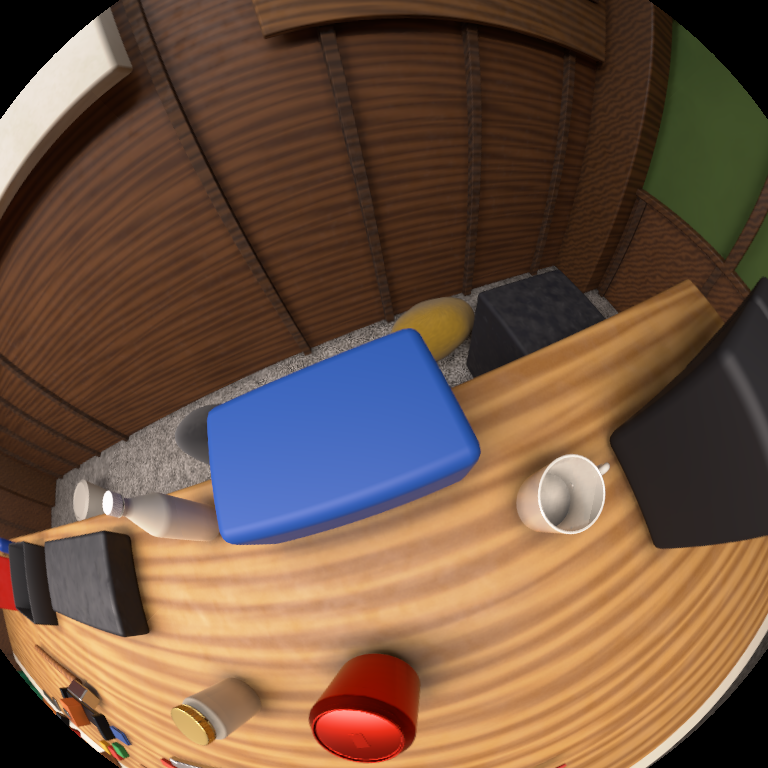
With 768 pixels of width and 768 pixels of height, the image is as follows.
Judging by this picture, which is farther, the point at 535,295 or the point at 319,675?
the point at 535,295

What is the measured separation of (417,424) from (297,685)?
435 mm

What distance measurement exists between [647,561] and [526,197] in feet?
5.607

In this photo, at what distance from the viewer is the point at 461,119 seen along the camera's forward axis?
2.569 ft

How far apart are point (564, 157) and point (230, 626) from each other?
2.158m

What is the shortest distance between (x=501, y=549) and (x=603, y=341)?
414mm

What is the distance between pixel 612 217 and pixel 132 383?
122.79 inches

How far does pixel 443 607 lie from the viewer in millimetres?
275

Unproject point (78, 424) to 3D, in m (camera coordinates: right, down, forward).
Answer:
(-2.406, 0.319, 1.246)

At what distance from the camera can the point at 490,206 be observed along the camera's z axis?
4.025 ft

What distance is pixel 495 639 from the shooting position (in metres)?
0.238

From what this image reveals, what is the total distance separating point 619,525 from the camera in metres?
0.272

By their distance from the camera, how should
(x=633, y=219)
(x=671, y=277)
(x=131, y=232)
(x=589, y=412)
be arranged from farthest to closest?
(x=633, y=219)
(x=671, y=277)
(x=131, y=232)
(x=589, y=412)

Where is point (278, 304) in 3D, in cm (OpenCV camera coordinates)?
(-52.7, -39.7, 129.9)

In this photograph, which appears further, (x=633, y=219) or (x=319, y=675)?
(x=633, y=219)

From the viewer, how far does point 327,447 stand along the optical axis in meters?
0.268

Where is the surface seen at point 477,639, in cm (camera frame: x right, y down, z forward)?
(12.1, 33.2, 24.3)

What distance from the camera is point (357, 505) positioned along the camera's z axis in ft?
0.800

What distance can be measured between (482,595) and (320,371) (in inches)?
13.79

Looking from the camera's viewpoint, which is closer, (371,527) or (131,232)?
(371,527)

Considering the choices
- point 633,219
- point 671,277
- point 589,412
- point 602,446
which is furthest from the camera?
point 633,219

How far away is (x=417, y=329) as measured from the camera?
1.294m

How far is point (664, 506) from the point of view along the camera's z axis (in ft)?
0.703
